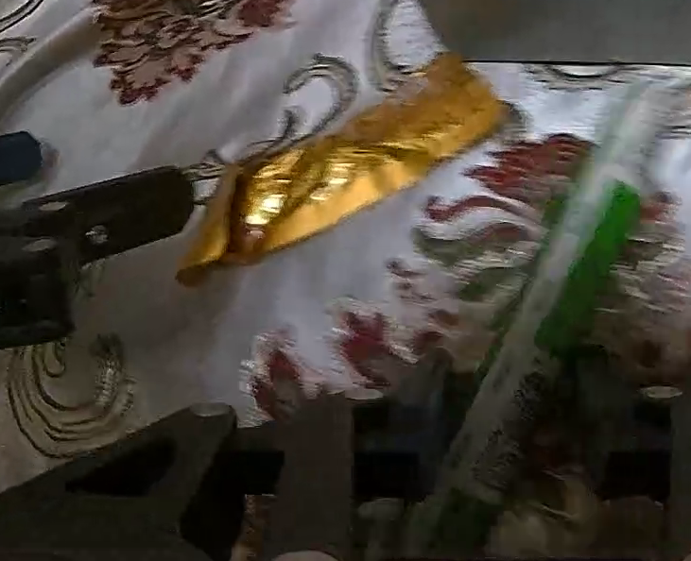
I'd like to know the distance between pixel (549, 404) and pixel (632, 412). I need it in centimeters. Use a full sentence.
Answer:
Pixel (549, 404) and pixel (632, 412) sit about 3.6 centimetres from each other.
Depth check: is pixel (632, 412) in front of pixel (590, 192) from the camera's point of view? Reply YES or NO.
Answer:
YES
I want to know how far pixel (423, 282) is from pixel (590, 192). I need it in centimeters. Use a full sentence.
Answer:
A string stretched from pixel (423, 282) to pixel (590, 192) would measure 6.0 centimetres.
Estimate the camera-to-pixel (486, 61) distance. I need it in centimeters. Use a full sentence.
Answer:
Relative to the camera, pixel (486, 61) sits at a depth of 24.1 centimetres.
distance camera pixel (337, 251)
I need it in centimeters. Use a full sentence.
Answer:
The camera is separated from pixel (337, 251) by 20.0 centimetres.
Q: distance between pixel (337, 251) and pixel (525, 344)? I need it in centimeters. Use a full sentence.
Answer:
The real-world distance between pixel (337, 251) and pixel (525, 344) is approximately 8.1 centimetres.
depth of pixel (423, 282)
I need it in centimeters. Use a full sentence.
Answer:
Pixel (423, 282) lies at roughly 18.5 centimetres from the camera.
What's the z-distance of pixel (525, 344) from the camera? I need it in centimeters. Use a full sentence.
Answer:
Pixel (525, 344) is at a depth of 13.0 centimetres.
